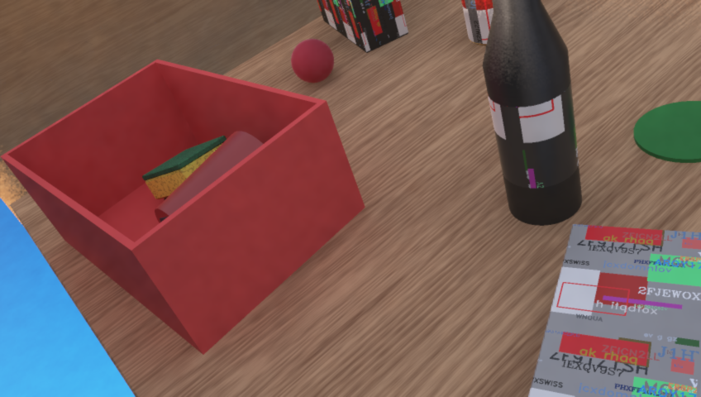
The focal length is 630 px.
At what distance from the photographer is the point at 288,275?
0.559 metres

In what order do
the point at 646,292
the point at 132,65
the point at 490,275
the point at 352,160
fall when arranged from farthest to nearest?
1. the point at 132,65
2. the point at 352,160
3. the point at 490,275
4. the point at 646,292

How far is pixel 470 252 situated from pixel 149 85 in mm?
433

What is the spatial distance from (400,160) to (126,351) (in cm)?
31.6

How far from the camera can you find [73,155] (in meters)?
0.695

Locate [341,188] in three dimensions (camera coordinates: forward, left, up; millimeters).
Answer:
(575, 8, 9)

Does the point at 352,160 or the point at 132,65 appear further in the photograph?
the point at 132,65

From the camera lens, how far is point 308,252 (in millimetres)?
568

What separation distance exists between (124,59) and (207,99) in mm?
429

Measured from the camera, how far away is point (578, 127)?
603mm

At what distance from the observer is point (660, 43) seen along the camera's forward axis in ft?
2.211

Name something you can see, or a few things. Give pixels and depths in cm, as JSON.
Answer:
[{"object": "ball", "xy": [312, 60], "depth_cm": 80.4}]

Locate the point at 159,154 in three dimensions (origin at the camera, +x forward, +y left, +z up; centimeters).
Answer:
(76.6, 23.1, 5.4)

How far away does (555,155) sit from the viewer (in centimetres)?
47.4

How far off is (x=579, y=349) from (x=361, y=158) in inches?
13.67

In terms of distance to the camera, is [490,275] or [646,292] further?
[490,275]

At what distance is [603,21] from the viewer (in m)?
0.747

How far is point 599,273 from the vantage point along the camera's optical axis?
414 millimetres
